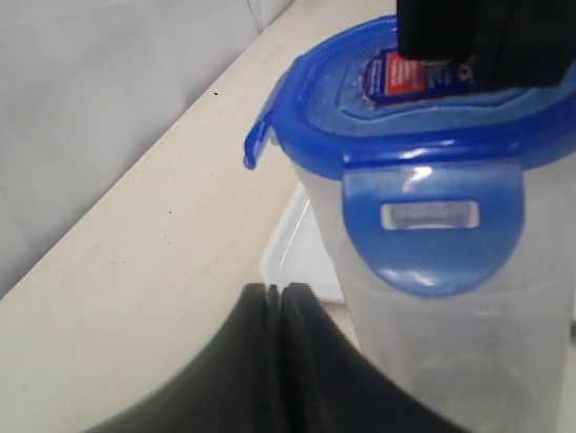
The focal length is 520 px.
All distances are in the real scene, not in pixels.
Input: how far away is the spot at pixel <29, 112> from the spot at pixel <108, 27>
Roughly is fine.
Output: 13 cm.
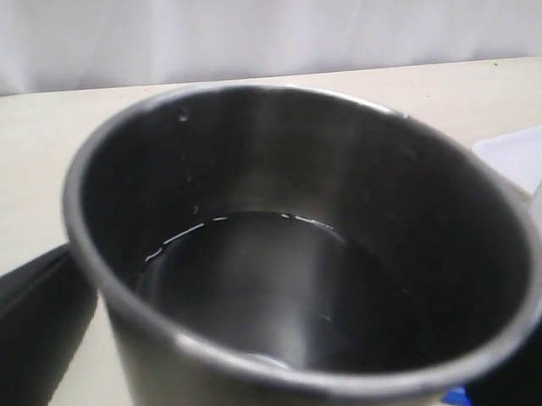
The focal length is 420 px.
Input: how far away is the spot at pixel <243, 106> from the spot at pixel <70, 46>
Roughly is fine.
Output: 35 cm.
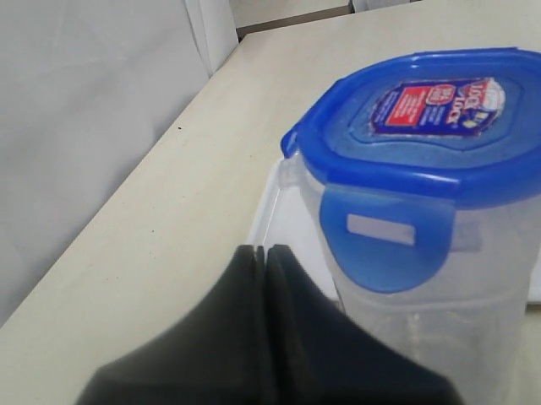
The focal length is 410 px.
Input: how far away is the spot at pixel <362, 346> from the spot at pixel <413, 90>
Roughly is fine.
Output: 10 cm.
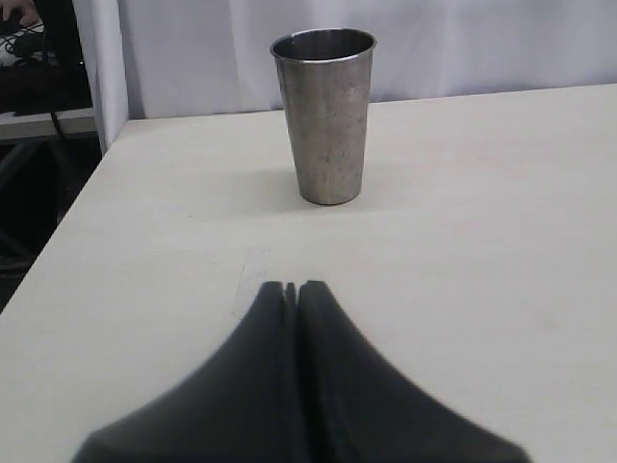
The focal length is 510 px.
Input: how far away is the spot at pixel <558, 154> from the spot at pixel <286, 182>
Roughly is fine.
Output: 27 cm.
